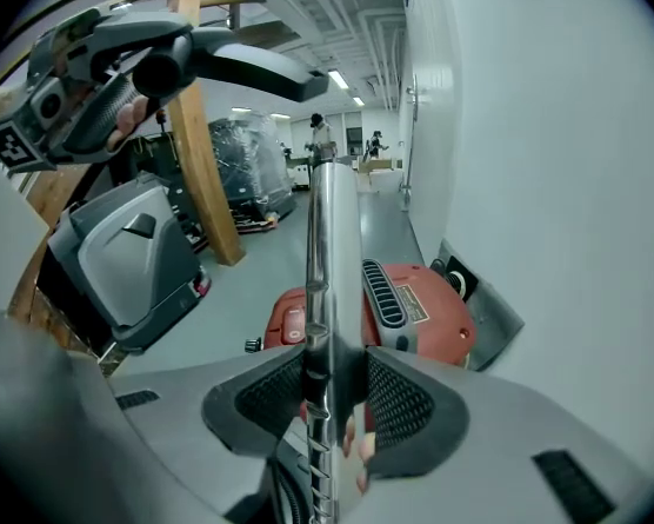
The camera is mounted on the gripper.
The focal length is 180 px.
What's the distance from my viewpoint to pixel (222, 150)?
Options: 280.4 cm | 186.8 cm | 124.5 cm
124.5 cm
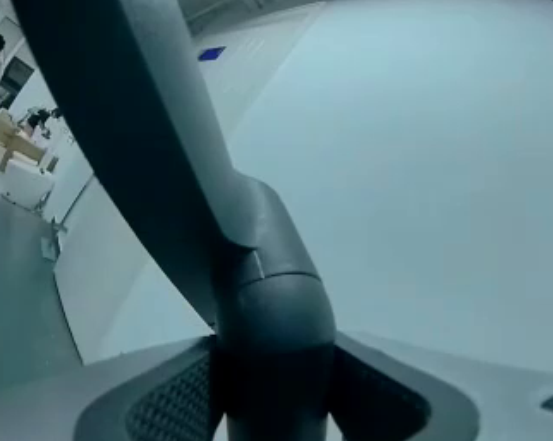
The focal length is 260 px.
What's the distance from my viewpoint to pixel (370, 208)?
Options: 60.1 cm | 193.6 cm | 107.9 cm | 347.5 cm
60.1 cm
